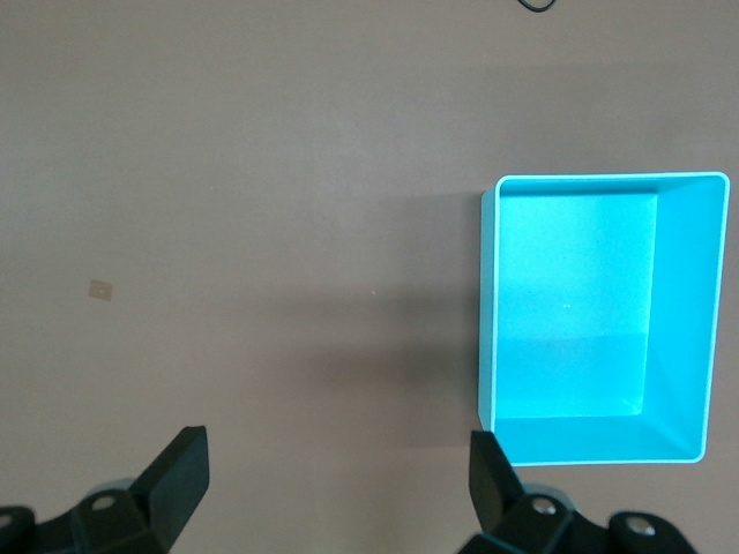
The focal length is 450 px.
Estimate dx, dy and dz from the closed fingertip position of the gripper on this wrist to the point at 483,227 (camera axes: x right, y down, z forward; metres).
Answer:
(0.147, -0.122, 0.387)

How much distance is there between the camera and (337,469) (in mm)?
608

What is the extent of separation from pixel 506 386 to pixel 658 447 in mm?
180

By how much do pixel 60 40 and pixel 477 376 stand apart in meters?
0.667

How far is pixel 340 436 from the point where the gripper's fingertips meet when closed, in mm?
466

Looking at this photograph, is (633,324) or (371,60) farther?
(633,324)

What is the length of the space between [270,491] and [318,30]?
1.976 feet

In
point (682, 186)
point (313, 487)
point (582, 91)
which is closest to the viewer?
point (682, 186)

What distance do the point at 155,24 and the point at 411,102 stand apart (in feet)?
1.061

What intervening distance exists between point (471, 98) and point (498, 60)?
5.4 cm

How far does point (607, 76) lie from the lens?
0.539 meters

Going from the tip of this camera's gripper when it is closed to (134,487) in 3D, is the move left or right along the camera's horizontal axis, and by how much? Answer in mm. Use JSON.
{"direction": "left", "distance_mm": 51}

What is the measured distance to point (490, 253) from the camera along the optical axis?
0.517 meters

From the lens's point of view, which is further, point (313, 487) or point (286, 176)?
point (313, 487)

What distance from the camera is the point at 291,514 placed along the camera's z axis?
2.026 feet

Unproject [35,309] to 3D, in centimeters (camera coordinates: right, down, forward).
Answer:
(-44.4, 4.1, 58.2)

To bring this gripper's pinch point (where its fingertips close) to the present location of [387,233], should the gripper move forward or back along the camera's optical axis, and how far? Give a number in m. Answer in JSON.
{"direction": "forward", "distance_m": 0.402}

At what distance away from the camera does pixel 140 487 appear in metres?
0.114

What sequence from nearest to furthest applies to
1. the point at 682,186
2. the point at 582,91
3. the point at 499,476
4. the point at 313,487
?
1. the point at 499,476
2. the point at 682,186
3. the point at 582,91
4. the point at 313,487

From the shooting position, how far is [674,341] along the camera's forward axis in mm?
528

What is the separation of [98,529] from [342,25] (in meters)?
0.565

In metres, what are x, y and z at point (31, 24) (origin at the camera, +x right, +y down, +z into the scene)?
(-0.411, -0.306, 0.536)

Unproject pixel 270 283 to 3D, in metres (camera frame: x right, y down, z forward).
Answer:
(-0.131, 0.006, 0.575)

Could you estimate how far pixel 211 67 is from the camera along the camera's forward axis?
54.1 centimetres

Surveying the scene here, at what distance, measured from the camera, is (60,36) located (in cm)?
53.7

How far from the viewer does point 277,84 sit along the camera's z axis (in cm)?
54.3

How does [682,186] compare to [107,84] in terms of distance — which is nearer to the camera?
[682,186]
